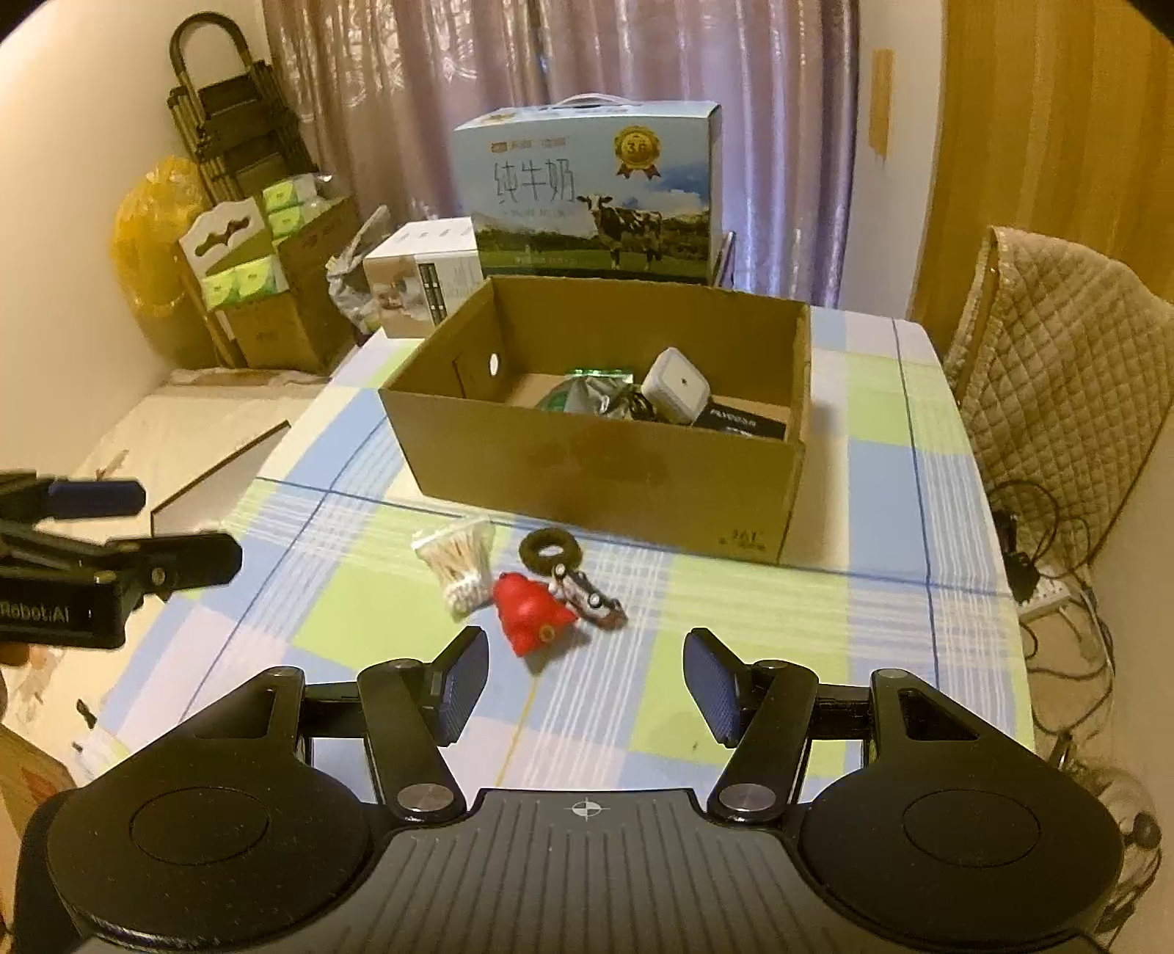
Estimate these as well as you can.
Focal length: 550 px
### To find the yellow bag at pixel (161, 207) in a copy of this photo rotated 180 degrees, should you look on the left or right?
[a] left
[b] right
b

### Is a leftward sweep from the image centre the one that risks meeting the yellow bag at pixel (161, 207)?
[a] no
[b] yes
b

